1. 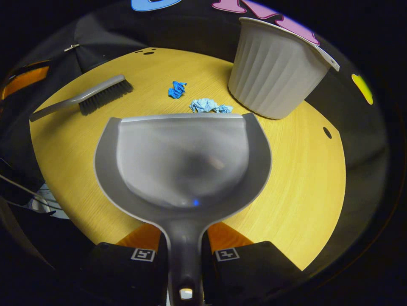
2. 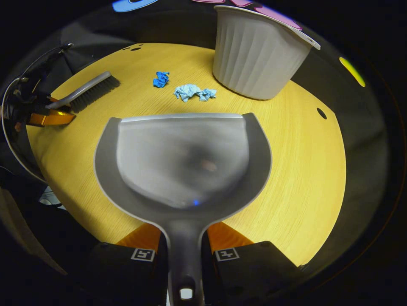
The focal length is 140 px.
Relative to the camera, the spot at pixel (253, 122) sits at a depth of 0.175 m.
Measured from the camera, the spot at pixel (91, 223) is 0.133 m away.
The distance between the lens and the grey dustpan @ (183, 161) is 0.166 m.
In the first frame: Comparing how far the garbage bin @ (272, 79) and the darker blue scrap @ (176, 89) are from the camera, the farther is the darker blue scrap.
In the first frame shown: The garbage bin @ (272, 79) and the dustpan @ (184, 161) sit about 0.224 m from each other.
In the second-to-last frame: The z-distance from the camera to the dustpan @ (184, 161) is 0.165 m.
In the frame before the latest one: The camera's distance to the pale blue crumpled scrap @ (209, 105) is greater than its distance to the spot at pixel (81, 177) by 0.090 m.
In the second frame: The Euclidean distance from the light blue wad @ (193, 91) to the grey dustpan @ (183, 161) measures 0.167 m.
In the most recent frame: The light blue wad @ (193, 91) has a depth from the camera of 0.243 m.
